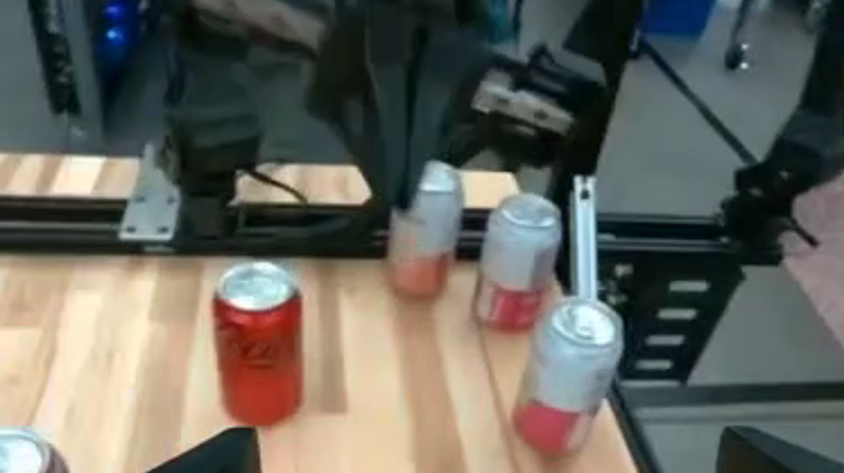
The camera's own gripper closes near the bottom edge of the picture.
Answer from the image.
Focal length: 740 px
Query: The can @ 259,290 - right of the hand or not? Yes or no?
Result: no
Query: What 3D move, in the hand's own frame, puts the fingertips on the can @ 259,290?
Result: left: 0.129 m / down: 0.096 m / forward: 0.409 m
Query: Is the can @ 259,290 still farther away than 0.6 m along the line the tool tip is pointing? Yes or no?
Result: no
